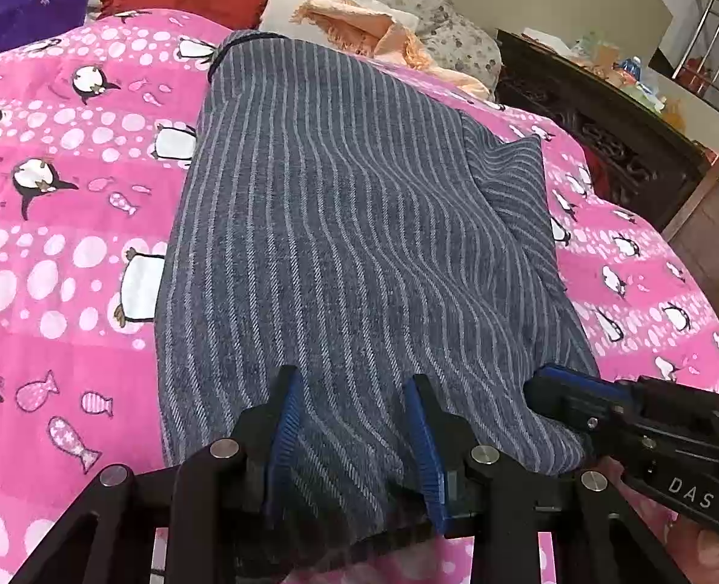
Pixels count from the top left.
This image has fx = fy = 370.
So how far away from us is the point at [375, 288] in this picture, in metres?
About 0.134 metres
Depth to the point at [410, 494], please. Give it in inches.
About 3.9 inches
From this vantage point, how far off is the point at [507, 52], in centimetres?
About 115.3 centimetres
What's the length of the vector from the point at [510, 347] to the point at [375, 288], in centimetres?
About 6.7 centimetres
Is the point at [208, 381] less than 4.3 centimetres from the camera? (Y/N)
N
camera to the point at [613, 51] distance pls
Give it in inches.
About 40.7 inches
